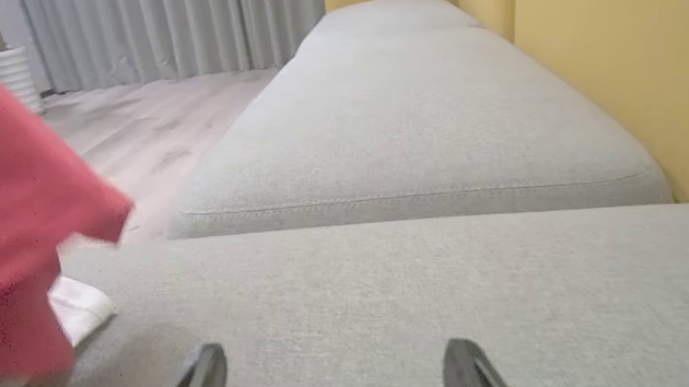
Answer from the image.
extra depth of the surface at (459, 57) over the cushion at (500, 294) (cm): 76
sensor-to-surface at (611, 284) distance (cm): 29
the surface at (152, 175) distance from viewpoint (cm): 186
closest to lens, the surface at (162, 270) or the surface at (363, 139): surface at (162, 270)
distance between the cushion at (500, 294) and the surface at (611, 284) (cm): 6
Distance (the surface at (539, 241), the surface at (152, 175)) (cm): 170
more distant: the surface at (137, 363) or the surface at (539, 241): surface at (539, 241)
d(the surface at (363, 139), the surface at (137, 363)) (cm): 44
